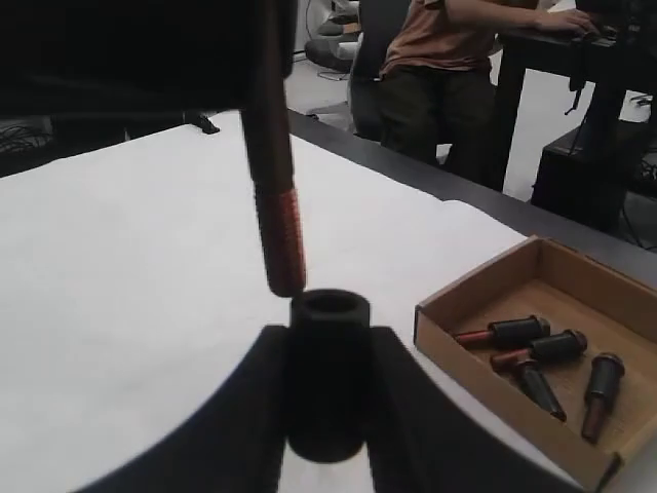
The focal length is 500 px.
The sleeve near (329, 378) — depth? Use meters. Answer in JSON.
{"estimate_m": 0.104}

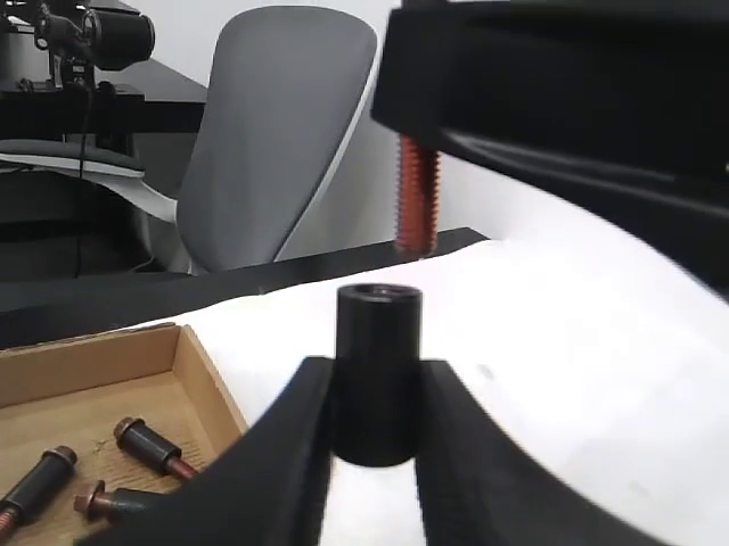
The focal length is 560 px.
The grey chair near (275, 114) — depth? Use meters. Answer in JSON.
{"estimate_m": 0.875}

